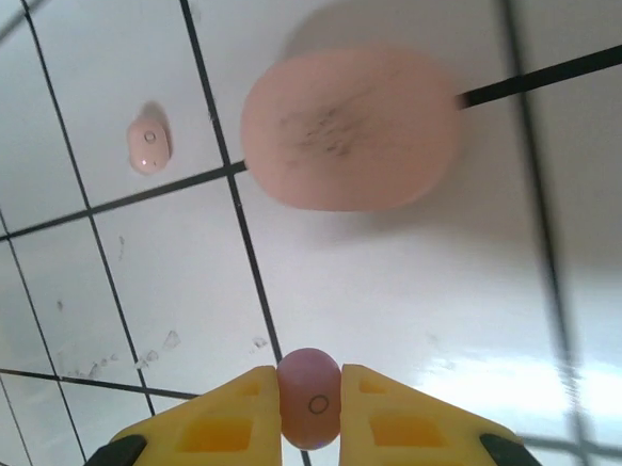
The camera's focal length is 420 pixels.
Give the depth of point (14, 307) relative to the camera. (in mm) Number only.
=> 288
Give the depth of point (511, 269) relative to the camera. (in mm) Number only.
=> 115
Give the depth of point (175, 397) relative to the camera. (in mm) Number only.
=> 212
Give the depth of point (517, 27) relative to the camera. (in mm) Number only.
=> 102
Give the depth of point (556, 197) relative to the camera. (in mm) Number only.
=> 106
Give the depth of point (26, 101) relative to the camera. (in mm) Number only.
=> 219
